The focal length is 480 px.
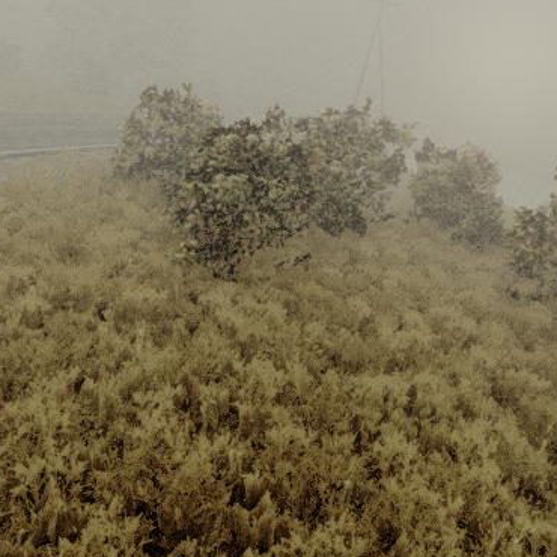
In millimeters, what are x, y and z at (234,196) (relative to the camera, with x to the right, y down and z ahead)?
(-759, -1450, 8235)

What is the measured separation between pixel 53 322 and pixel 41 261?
1942 mm

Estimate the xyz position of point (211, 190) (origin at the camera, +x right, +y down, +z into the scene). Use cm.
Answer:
(-115, -156, 827)

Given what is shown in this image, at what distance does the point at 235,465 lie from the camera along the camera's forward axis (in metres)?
4.87

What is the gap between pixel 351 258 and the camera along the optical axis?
37.4 feet

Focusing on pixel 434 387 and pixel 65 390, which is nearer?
pixel 65 390

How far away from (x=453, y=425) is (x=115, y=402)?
397 cm

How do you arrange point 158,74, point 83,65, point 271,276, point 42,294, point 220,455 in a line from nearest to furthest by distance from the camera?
point 220,455 → point 42,294 → point 271,276 → point 83,65 → point 158,74

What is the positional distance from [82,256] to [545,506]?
766cm

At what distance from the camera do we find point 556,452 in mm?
6385

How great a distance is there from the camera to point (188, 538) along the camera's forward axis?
4189 mm

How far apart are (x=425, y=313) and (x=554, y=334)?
2.40 meters

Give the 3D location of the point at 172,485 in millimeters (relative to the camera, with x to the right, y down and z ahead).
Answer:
(-825, 1591, 4076)

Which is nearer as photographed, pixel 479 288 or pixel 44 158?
pixel 479 288

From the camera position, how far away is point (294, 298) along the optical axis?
28.0 ft

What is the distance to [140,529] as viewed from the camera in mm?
4117

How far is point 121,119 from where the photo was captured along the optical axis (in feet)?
86.0

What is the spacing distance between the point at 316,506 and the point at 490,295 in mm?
7915

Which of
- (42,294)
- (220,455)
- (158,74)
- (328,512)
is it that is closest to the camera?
(328,512)

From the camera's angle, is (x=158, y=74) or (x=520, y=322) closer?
(x=520, y=322)

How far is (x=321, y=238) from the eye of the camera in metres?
11.5

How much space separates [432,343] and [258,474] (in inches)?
175

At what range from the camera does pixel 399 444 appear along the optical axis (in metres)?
5.35
